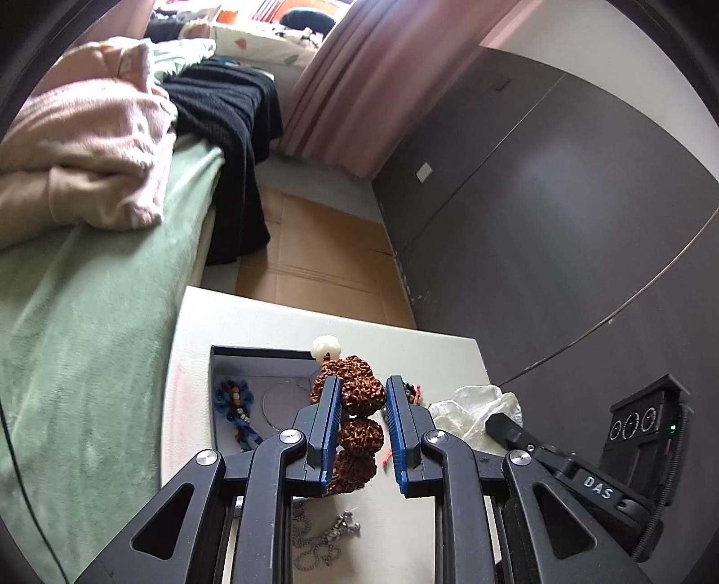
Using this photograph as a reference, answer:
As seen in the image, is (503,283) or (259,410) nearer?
(259,410)

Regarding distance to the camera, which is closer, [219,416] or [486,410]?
[486,410]

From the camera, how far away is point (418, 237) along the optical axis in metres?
1.16

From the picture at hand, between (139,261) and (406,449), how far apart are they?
310mm

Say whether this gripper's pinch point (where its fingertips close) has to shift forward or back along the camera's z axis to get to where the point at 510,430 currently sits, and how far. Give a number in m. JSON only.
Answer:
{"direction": "forward", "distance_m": 0.019}

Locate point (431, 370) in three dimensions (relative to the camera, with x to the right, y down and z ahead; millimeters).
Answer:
(93, 77, 356)

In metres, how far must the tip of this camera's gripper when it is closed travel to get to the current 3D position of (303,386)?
0.14

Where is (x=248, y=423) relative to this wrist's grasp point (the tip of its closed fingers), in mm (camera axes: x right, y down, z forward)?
(-87, 50, 58)

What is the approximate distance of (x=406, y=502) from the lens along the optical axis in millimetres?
234

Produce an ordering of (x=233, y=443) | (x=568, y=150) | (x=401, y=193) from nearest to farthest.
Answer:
(x=233, y=443) < (x=568, y=150) < (x=401, y=193)

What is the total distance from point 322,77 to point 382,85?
0.30 m

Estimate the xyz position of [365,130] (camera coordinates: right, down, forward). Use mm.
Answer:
(19, -974, 1252)

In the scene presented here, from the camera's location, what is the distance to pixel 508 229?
772 millimetres

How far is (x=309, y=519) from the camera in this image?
18.4cm

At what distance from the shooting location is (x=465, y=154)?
0.95m

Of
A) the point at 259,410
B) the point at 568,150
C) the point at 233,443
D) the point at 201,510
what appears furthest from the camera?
the point at 568,150

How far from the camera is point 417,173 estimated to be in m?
1.22

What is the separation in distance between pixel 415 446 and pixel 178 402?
0.20 m

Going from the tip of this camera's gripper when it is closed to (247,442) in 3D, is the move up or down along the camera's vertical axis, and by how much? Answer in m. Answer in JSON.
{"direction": "down", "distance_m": 0.066}

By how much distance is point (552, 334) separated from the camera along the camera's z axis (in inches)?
23.84

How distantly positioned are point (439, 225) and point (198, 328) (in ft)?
3.34

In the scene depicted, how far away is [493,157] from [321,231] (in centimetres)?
76.2

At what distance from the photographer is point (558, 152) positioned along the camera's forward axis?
598 millimetres

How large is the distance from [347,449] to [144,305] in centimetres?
24.2

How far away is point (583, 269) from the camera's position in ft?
1.78

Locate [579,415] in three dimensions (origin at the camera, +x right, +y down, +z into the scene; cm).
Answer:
(53.6, 25.4, 48.9)

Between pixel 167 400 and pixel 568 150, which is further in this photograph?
pixel 568 150
